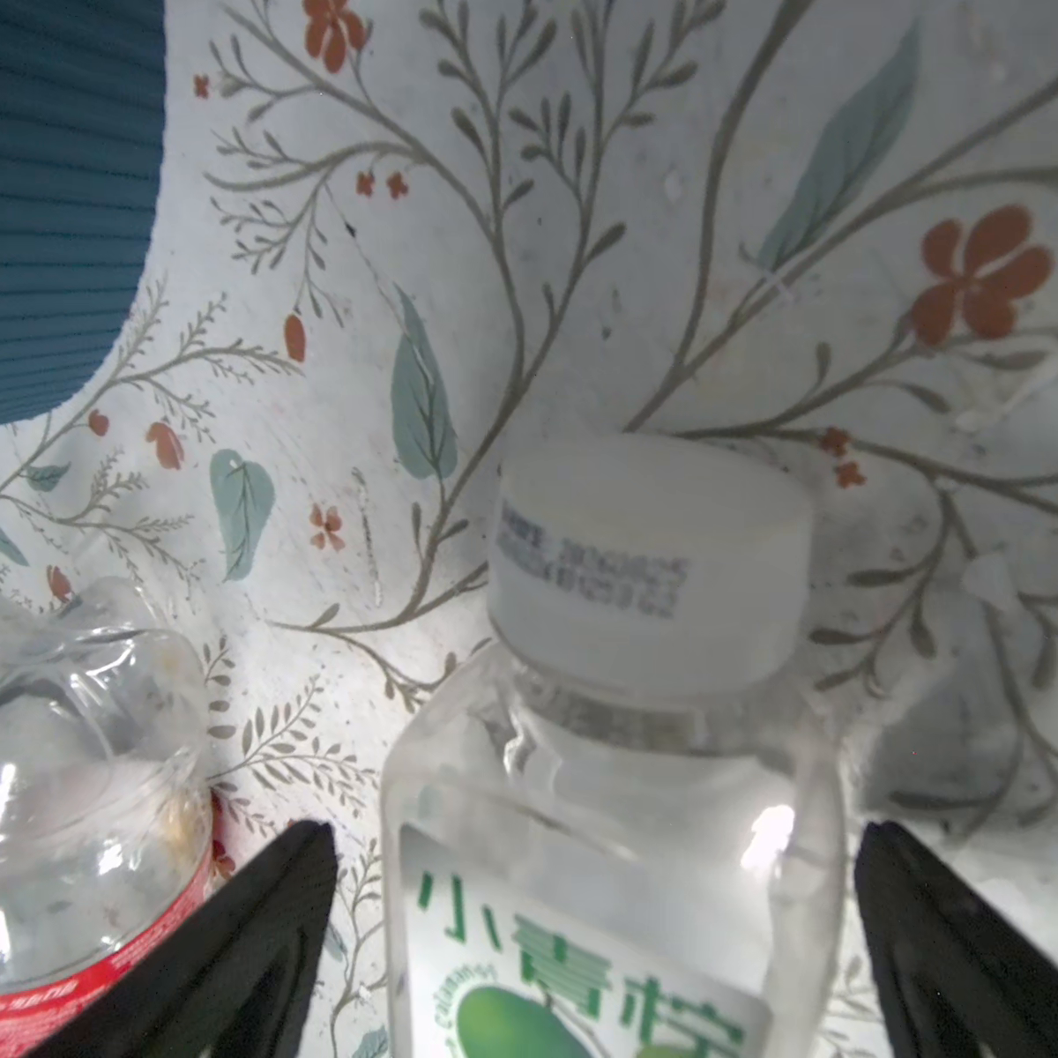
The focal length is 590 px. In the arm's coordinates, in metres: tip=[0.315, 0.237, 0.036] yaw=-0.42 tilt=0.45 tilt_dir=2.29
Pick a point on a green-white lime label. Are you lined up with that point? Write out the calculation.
Green-white lime label: pixel (525, 982)
Going straight down, the gripper lands at: (591, 855)
Gap right in the image ≈ -0.002 m
Gap up in the image ≈ -0.005 m
Image right, in the arm's axes = (cos(yaw), sin(yaw)) = (cos(-0.42), sin(-0.42)) = (0.913, -0.408)
Image up, in the arm's axes = (-sin(yaw), cos(yaw)) = (0.408, 0.913)
Move = gap right × image right + gap up × image up = -0.002 × (0.913, -0.408) + (-0.005) × (0.408, 0.913) = (-0.004, -0.004) m
Target = tip + move = (0.315, 0.237) + (-0.004, -0.004) = (0.311, 0.233) m
Distance to move = √((-0.004)² + (-0.004)²) = 0.006 m
Lined up (within 0.02 m)? 0.006 < 0.02, so yes
